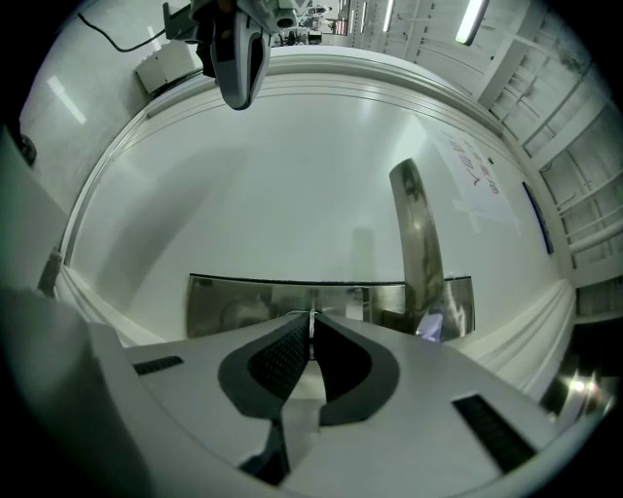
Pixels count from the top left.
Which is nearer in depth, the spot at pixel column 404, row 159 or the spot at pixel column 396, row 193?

the spot at pixel column 396, row 193

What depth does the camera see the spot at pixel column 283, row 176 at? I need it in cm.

~18.1cm

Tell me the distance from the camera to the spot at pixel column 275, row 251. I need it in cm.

~15.1cm

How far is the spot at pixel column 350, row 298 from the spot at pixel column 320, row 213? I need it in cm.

~9.5cm

